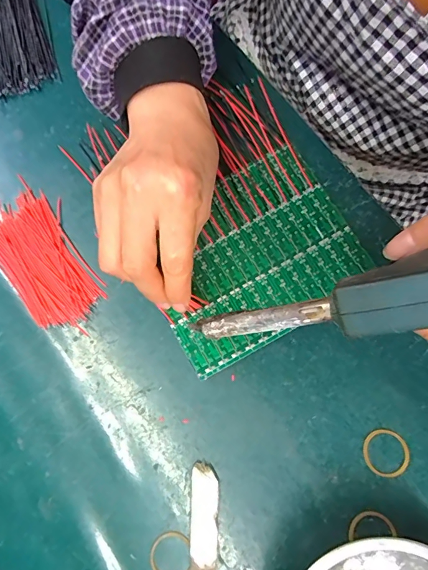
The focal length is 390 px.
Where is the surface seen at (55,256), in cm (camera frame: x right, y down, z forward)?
(-12.4, -2.2, 30.1)

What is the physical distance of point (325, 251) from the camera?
0.29m

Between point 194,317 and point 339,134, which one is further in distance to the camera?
point 339,134

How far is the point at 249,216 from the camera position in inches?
11.77

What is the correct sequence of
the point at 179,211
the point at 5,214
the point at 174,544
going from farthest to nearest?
1. the point at 5,214
2. the point at 174,544
3. the point at 179,211

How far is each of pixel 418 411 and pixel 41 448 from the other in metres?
0.27

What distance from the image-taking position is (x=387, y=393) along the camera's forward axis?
0.922ft

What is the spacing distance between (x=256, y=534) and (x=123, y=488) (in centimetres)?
9.7

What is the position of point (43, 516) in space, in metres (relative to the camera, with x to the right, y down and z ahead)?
(-0.120, 0.163, 0.262)

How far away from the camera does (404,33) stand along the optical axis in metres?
0.23

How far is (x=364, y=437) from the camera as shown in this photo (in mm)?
273

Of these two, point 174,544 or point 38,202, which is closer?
point 174,544

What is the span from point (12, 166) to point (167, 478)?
0.908ft

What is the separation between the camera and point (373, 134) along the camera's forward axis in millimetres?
325

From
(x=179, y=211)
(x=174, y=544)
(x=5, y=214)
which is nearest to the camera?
(x=179, y=211)

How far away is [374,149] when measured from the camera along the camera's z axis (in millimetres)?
331

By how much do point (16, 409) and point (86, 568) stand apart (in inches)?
4.73

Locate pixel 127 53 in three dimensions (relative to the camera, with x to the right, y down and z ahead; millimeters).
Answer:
(-58, -153, 266)

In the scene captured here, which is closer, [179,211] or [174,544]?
[179,211]

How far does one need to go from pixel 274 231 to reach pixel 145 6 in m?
0.17

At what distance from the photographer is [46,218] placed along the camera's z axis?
0.31 metres

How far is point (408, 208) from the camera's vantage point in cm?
41.4
